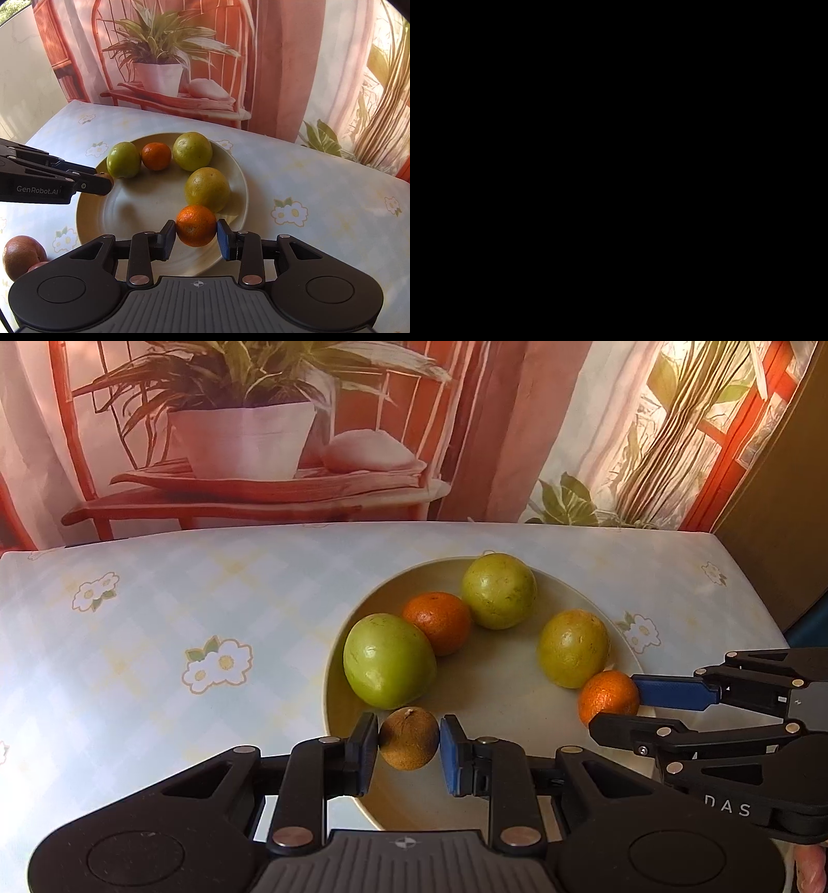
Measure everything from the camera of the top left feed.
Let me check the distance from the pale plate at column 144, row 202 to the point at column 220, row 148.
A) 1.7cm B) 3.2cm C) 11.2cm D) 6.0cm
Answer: C
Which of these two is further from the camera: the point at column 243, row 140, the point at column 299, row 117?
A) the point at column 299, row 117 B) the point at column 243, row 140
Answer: A
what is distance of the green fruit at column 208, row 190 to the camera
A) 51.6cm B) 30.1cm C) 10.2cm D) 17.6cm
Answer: D
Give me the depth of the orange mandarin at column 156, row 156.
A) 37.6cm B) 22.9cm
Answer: B
